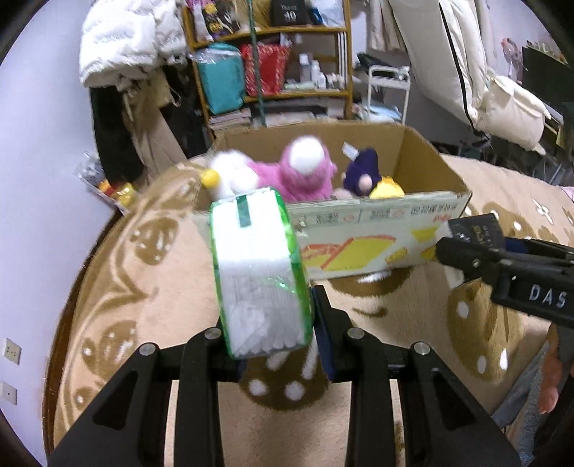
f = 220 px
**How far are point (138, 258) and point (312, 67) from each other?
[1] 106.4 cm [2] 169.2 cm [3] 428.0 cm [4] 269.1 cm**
1

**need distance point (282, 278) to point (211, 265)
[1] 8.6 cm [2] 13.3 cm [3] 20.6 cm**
3

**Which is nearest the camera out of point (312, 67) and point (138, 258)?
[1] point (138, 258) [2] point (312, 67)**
1

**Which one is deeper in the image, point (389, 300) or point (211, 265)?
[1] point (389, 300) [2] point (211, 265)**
2

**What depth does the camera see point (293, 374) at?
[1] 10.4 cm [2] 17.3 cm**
2

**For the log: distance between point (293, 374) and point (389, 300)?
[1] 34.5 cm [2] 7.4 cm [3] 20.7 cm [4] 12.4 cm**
4

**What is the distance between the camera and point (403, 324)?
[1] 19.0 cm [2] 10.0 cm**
1

